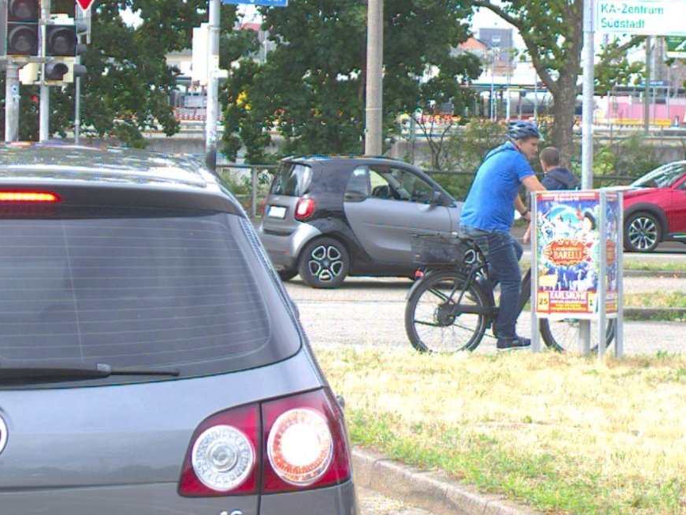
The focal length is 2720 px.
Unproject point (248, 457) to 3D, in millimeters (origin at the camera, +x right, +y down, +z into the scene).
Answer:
(-190, 399, 5473)

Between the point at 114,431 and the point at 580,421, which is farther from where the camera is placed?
the point at 580,421

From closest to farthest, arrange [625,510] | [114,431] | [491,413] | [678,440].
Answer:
[114,431], [625,510], [678,440], [491,413]

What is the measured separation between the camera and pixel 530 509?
1093cm

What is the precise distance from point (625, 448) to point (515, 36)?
3683 centimetres

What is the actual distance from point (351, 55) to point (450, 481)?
115 feet

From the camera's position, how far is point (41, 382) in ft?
19.8

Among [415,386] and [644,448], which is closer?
[644,448]

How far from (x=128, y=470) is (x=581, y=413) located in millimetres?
9839

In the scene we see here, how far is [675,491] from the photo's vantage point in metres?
11.3

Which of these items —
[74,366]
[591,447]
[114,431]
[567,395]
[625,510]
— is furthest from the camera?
[567,395]

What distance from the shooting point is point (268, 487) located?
5.43 metres

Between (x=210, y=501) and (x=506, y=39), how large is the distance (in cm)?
4421

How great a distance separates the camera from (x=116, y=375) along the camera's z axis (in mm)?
6465

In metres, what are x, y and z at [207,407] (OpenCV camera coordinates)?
(-0.28, 0.30, 5.53)

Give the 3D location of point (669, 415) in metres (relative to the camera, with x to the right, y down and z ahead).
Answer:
(1.83, 0.88, 15.23)

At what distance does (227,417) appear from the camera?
5.52m

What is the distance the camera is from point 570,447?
1296 cm

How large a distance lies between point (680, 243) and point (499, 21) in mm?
6832

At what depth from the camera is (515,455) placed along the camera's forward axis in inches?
499

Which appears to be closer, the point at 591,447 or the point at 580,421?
the point at 591,447

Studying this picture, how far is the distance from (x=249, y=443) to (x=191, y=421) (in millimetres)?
129

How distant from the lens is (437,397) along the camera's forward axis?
1584 cm
